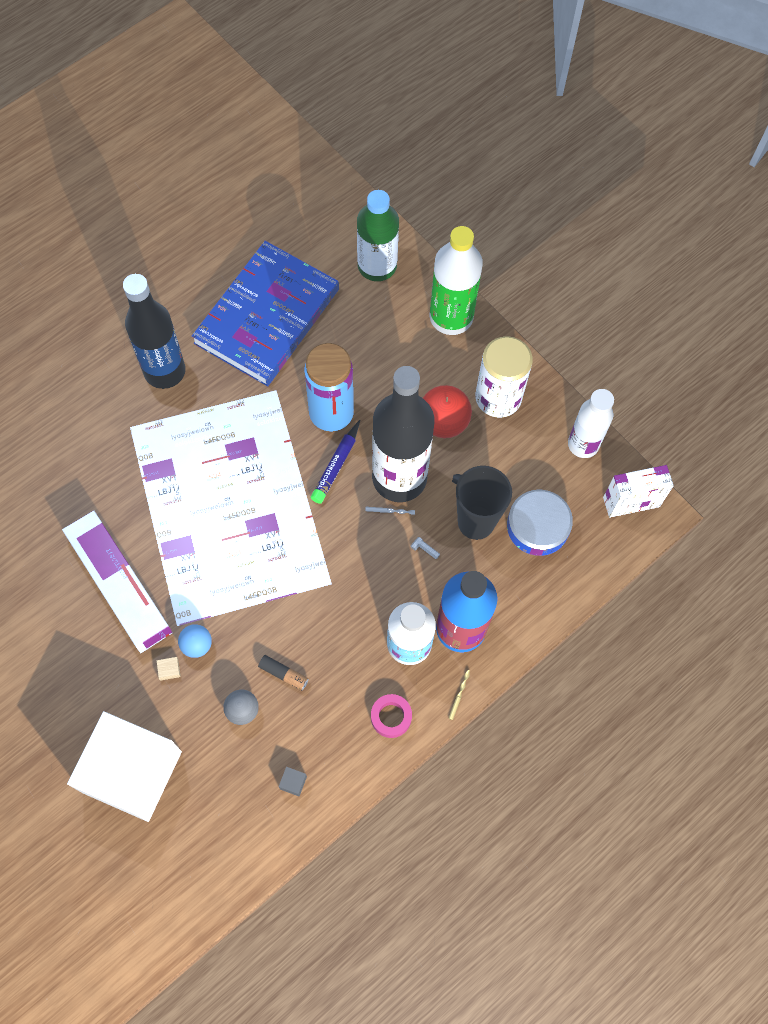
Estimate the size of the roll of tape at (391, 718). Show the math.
True size ≈ 5.4 cm
Opposite edges: (391, 694), (391, 737)
Apparent size = 737 - 694 = 43 px
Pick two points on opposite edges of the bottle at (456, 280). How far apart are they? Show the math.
True size ≈ 6.0 cm
Opposite edges: (433, 277), (478, 283)
Apparent size = √((478 - 433)² + (283 - 277)²) = 45 px
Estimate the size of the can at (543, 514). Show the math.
True size ≈ 8.9 cm
Opposite edges: (525, 551), (554, 493)
Apparent size = √((554 - 525)² + (551 - 493)²) = 65 px
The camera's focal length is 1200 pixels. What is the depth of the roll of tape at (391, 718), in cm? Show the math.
Distance = focal length × true size / apparent size = 1200 × 5.4 / 43 = 150.7 cm
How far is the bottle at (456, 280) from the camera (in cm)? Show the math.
Distance = focal length × true size / apparent size = 1200 × 6.0 / 45 = 160.0 cm
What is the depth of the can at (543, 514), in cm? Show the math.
Distance = focal length × true size / apparent size = 1200 × 8.9 / 65 = 164.3 cm
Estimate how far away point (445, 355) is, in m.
1.716
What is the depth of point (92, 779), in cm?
141.5
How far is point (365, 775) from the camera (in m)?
1.508
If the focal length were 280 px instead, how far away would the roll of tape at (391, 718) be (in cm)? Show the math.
Distance = focal length × true size / apparent size = 280 × 5.4 / 43 = 35.2 cm
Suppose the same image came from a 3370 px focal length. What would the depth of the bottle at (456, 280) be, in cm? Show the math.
Distance = focal length × true size / apparent size = 3370 × 6.0 / 45 = 449.3 cm
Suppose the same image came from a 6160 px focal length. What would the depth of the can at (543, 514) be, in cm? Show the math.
Distance = focal length × true size / apparent size = 6160 × 8.9 / 65 = 843.4 cm
